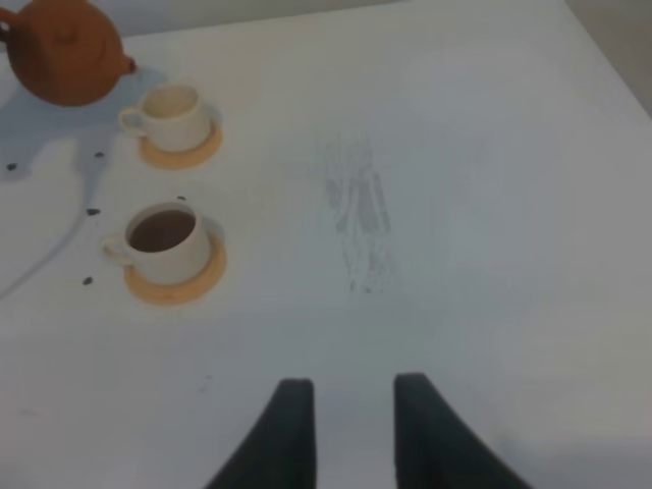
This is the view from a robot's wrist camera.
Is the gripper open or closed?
It is open.
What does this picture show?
A white table holds two cream cups on round tan coasters and a reddish-brown teapot, with dark gripper fingers at the bottom edge.
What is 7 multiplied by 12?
84
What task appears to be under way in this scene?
It looks like tea or a similar dark drink is being served.
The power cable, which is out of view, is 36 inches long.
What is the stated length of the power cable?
The power cable is 36 inches long.
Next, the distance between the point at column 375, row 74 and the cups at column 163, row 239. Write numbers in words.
twenty-seven centimetres
